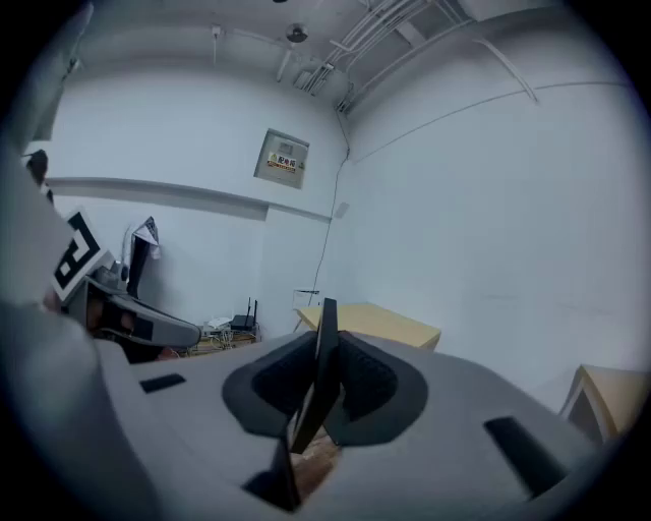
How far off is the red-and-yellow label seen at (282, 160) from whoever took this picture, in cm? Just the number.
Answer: 131.6
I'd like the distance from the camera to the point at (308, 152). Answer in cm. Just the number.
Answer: 140.0
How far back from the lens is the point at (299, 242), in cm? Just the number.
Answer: 146.9
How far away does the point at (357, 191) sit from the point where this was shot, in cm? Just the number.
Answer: 142.2
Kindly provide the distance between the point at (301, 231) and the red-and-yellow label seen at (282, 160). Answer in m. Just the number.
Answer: 0.732
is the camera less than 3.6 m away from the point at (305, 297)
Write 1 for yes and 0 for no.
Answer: 1
